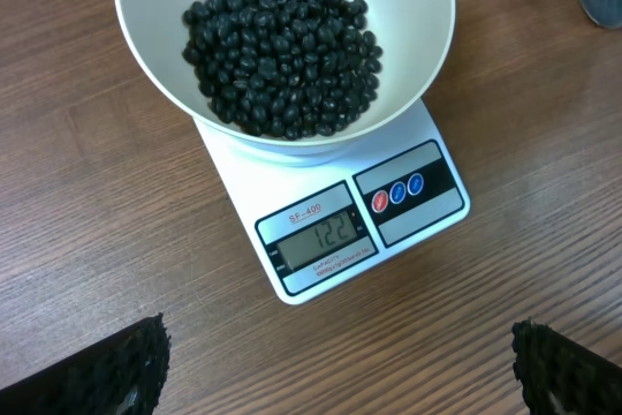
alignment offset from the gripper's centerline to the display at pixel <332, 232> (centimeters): left: 1.2, down: 5.5
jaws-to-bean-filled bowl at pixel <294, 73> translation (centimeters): left: 3.5, up: 4.5, forward: 17.9
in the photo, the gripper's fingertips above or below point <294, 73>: below
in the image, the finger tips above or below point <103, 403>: above
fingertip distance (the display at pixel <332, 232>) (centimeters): 16.2
